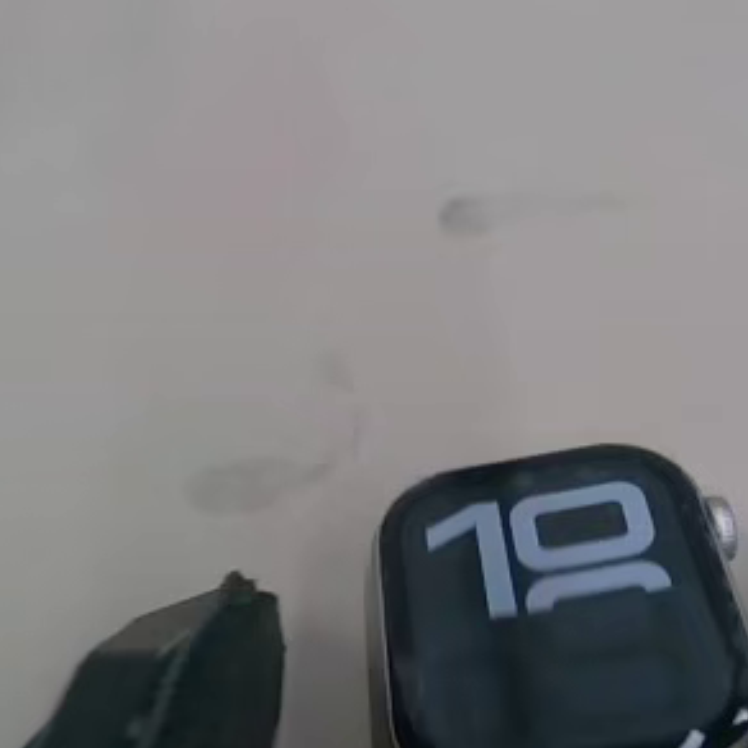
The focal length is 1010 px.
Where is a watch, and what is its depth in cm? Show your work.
Position in the image: (569, 672)
Endpoints: (371, 674), (739, 604)
Apparent span = sqrt((739 - 371)**2 + (674 - 604)**2) = 375 px
Real span ~ 3.4 cm
Distance = focal length * real span / apparent span = 1010 * 3.4 / 375 = 9.2 cm
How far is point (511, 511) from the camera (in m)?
0.097
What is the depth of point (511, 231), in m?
0.134
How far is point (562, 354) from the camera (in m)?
0.120
